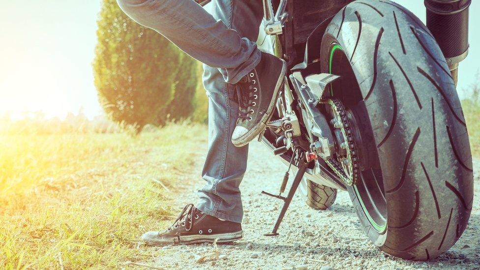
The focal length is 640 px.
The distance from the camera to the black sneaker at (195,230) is 1739 mm.
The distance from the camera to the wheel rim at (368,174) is 1605 mm.
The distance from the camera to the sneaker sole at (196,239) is 1741 mm.
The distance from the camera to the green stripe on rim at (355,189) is 1595 mm.
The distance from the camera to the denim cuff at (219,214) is 1729 mm.
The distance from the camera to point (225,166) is 1731 mm.
